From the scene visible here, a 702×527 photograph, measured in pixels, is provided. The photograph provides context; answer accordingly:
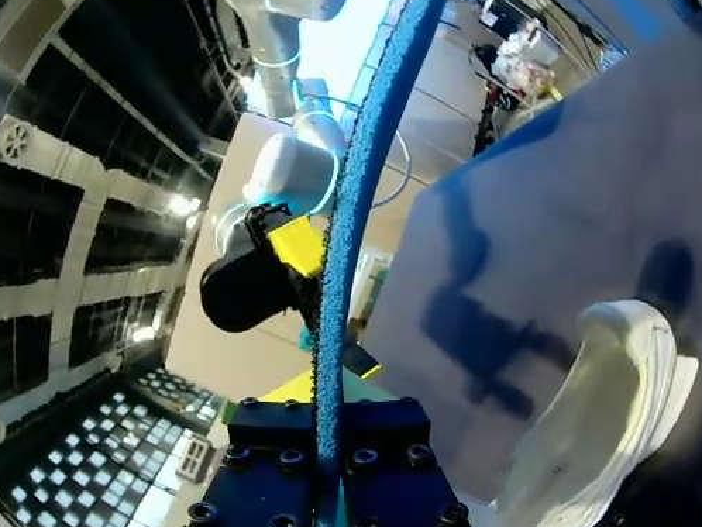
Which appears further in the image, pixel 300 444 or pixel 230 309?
pixel 230 309

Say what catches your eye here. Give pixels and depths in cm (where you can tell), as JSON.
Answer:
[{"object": "shoe", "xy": [602, 406]}, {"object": "insole", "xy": [347, 228], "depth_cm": 6.1}]

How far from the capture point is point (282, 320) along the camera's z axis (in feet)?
7.407

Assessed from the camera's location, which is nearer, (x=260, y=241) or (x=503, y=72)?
(x=260, y=241)

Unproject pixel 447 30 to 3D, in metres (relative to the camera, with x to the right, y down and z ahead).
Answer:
(0.976, -2.211, 2.097)

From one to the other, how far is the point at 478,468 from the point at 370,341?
2.007 ft

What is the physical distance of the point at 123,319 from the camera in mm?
5300

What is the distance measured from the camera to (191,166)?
229.85 inches

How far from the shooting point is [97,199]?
3528 millimetres

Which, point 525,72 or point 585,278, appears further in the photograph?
point 525,72

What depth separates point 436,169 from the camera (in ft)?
7.193

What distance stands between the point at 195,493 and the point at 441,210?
21.761ft

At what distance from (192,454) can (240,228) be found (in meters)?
3.603

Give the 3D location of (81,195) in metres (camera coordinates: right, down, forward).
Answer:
(-4.171, -1.048, 3.117)

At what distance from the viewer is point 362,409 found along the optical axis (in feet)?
0.266

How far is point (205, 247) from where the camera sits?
7.026 ft

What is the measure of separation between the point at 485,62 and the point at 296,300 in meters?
2.751

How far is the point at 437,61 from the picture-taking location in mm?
2189
